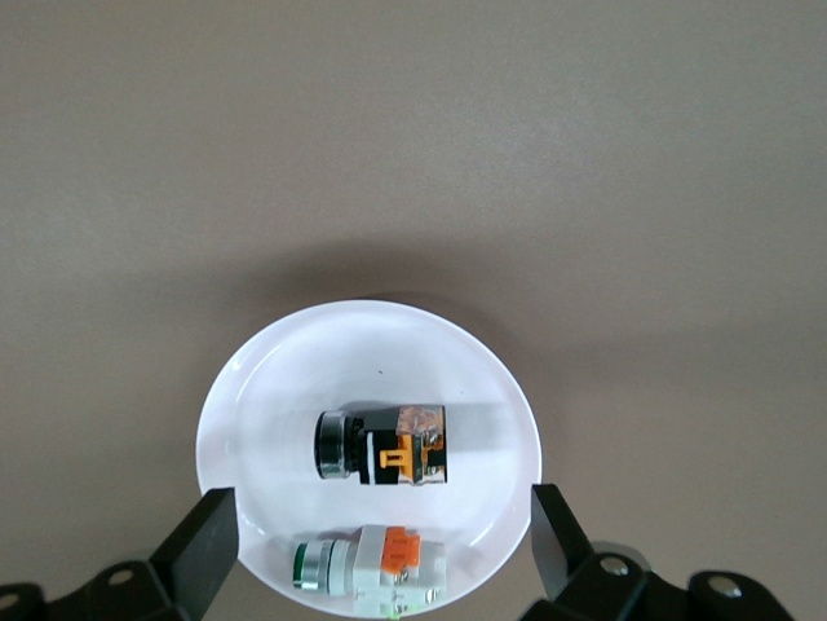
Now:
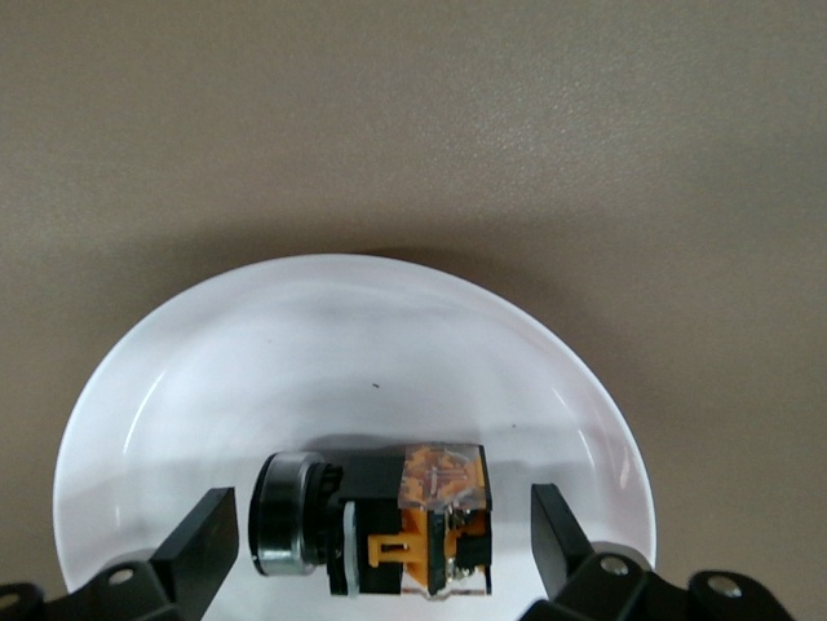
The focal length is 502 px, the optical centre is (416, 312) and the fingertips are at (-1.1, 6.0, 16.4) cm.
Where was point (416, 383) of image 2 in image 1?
[404, 369]
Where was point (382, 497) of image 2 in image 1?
[387, 429]
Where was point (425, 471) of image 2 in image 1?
[411, 418]
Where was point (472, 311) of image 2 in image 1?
[437, 328]
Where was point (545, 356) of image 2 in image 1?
[477, 353]
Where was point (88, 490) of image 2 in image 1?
[213, 433]
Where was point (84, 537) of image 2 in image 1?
[210, 460]
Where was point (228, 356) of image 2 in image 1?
[293, 357]
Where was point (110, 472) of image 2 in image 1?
[225, 423]
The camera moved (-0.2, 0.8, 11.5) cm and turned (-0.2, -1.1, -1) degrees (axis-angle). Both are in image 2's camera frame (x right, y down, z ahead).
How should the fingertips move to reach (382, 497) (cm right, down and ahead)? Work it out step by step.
Match in image 1: (387, 429)
Lens distortion: small
Corrected for the turn = (387, 429) rotated by (0.2, 1.1, 1) degrees = (395, 427)
Parallax in y = 427 - 497 = -70 px
Pixels from centre = 427 - 312 = 115 px
Depth = (focal length * move down - pixels from centre * move ahead) / parallax = (502 * 0.8 - 115 * 11.5) / (-70) = (401.6 - 1322.5) / (-70) = -920.9 / (-70) = 13.2 cm
Right of the camera = (x - centre x) * depth / focal length = (382 - 416) * 13.2 / 502 = -0.9 cm
Down from the camera = (y - centre y) * depth / focal length = (497 - 312) * 13.2 / 502 = 4.9 cm
Offset = (right, down, depth) - fingertips = (-0.9, 4.9, 13.2) - (-1.1, 6.0, 16.4) = (0.2, -1.1, -3.2) cm
Would closing now pinch that exact spot? maybe
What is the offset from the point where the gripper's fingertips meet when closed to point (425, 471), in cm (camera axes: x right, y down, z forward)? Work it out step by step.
Match in image 1: (411, 418)
Lens distortion: small
Corrected for the turn = (411, 418) rotated by (0.2, 1.1, 1) degrees = (419, 416)
Parallax in y = 416 - 471 = -55 px
Pixels from centre = 416 - 312 = 104 px
Depth = (focal length * move down - pixels from centre * move ahead) / parallax = (502 * 0.8 - 104 * 11.5) / (-55) = (401.6 - 1196) / (-55) = -794.4 / (-55) = 14.4 cm
Right of the camera = (x - centre x) * depth / focal length = (425 - 416) * 14.4 / 502 = 0.3 cm
Down from the camera = (y - centre y) * depth / focal length = (471 - 312) * 14.4 / 502 = 4.6 cm
Offset = (right, down, depth) - fingertips = (0.3, 4.6, 14.4) - (-1.1, 6.0, 16.4) = (1.4, -1.4, -2.0) cm
Would closing now pinch that exact spot? maybe
